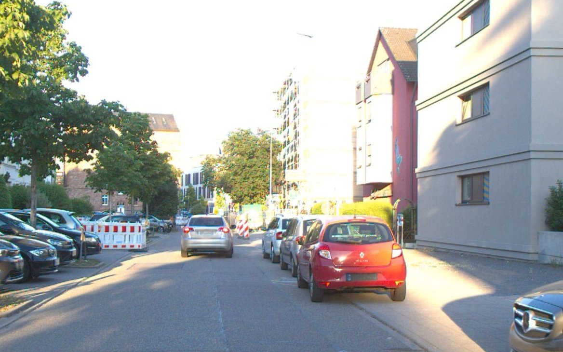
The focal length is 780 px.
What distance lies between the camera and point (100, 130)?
71.3 ft

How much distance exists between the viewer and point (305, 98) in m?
75.1

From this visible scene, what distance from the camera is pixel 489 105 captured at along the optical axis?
2688 centimetres

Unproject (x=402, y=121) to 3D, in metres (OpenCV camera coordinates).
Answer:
(7.69, -3.32, 50.53)

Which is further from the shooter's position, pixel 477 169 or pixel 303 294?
pixel 477 169

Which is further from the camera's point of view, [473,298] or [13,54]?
[473,298]

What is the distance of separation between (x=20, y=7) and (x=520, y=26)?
17004mm

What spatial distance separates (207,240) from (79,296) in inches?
427

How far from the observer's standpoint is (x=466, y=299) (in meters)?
14.3

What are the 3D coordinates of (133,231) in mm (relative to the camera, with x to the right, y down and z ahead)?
(-6008, 2144, 31203)

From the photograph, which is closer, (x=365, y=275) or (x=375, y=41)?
(x=365, y=275)

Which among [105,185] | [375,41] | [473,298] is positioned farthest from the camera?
[375,41]

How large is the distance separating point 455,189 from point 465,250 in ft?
8.10

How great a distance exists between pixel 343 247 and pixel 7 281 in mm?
6213

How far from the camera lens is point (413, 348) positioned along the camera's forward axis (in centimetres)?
950

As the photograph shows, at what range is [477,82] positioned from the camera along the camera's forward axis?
2821cm

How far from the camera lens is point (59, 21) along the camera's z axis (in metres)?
13.3

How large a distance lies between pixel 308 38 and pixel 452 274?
15.7 m

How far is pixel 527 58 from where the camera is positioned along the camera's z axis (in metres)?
24.0

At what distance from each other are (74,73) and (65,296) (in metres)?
9.03

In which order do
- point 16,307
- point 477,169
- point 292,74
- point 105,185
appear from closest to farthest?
point 16,307, point 477,169, point 105,185, point 292,74

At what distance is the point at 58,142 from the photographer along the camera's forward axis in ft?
71.1

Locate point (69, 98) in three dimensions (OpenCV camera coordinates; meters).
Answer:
(-6.25, -2.19, 22.72)
